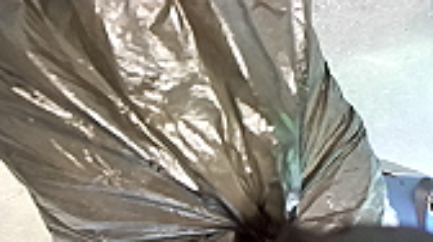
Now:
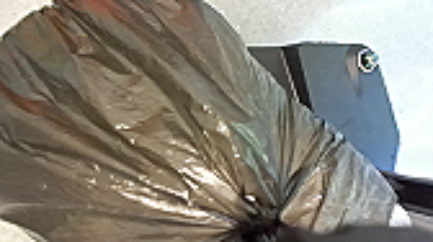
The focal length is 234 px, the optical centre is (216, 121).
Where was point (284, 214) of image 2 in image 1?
out of view
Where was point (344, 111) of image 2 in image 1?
out of view
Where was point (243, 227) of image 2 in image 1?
moved
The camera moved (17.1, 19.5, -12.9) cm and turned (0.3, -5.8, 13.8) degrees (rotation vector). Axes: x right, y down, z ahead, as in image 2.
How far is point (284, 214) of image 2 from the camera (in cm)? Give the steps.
In image 1: out of view, so can't triangulate
Depth ~ 12.4 cm
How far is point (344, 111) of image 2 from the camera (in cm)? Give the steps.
In image 1: out of view, so can't triangulate
Depth ~ 52.9 cm
